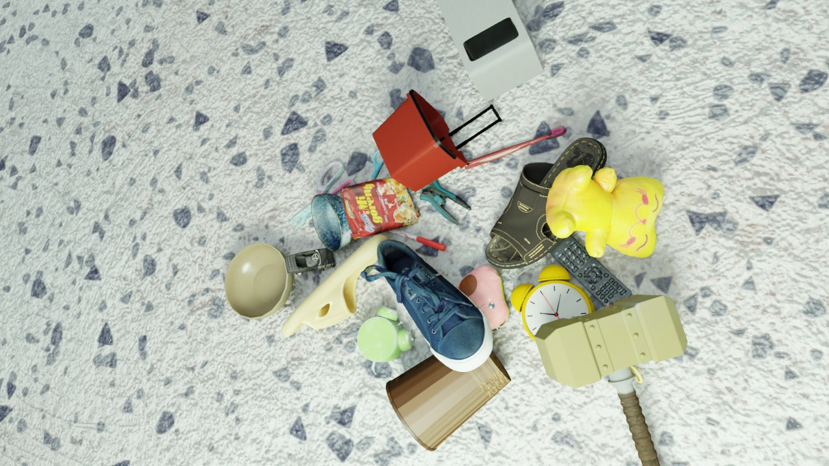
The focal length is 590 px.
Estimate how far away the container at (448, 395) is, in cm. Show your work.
Edges: (401, 422), (499, 358)
Real span across the line of sight ≈ 18.9 cm
Span in the image = √((499 - 401)² + (422 - 358)²) = 117 px
Distance from the camera = focal length · real span / span in the image = 590 · 18.9 / 117 = 95.3 cm
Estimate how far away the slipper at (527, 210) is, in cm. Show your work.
Edges: (585, 137), (503, 269)
Real span across the line of sight ≈ 25.6 cm
Span in the image = √((585 - 503)² + (269 - 137)²) = 155 px
Distance from the camera = focal length · real span / span in the image = 590 · 25.6 / 155 = 97.4 cm
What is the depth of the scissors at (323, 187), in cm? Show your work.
Edges: (287, 223), (342, 175)
Real span across the line of sight ≈ 14.8 cm
Span in the image = √((342 - 287)² + (223 - 175)²) = 73 px
Distance from the camera = focal length · real span / span in the image = 590 · 14.8 / 73 = 119.6 cm
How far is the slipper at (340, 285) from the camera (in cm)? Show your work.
Edges: (284, 336), (387, 237)
Real span across the line of sight ≈ 26.3 cm
Span in the image = √((387 - 284)² + (336 - 237)²) = 143 px
Distance from the camera = focal length · real span / span in the image = 590 · 26.3 / 143 = 108.5 cm
